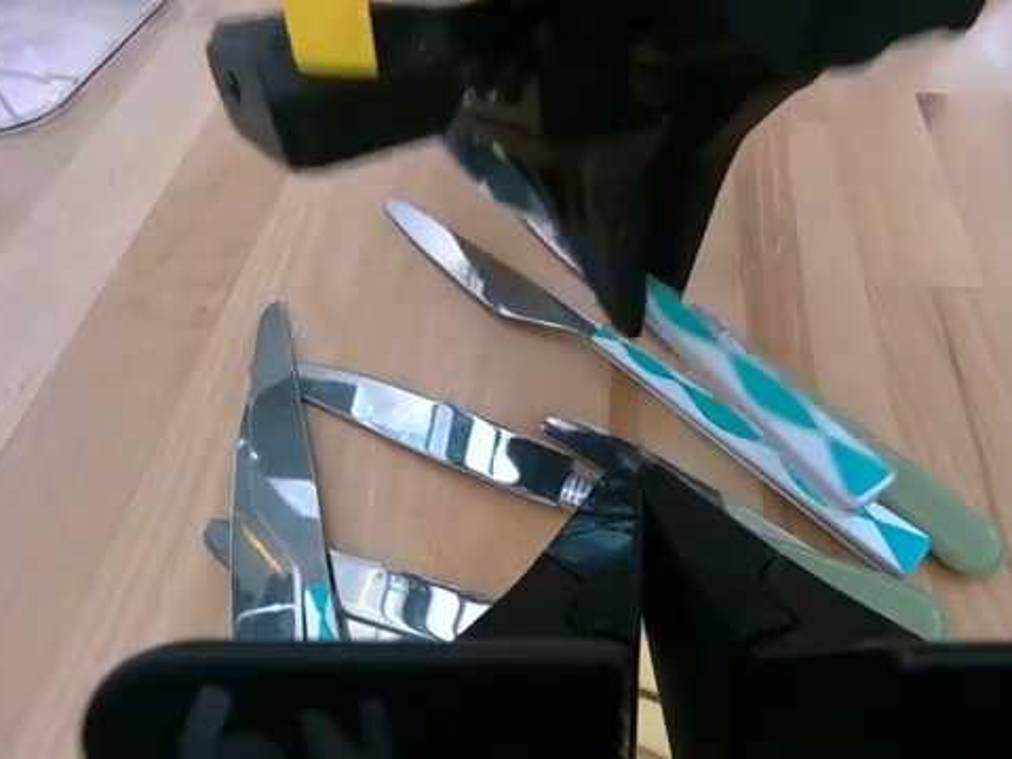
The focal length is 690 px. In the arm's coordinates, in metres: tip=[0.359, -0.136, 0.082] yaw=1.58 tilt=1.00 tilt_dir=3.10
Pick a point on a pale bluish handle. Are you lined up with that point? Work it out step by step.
Pale bluish handle: pixel (890, 545)
Spot straight below the gripper: (579, 660)
Offset right in the picture ~ 0.086 m
Offset up in the picture ~ 0.029 m
Picture right, in the arm's axes = (cos(yaw), sin(yaw)) = (cos(1.58), sin(1.58)) = (-0.009, 1.000)
Picture up, in the arm's axes = (-sin(yaw), cos(yaw)) = (-1.000, -0.009)
Move = offset right * picture right + offset up * picture up = 0.086 * (-0.009, 1.000) + 0.029 * (-1.000, -0.009) = (-0.030, 0.086) m
Goal = tip + move = (0.359, -0.136) + (-0.030, 0.086) = (0.329, -0.050) m
Distance to move = sqrt((-0.030)**2 + 0.086**2) = 0.091 m
Lined up (within 0.02 m)? 0.091 >= 0.02, so no
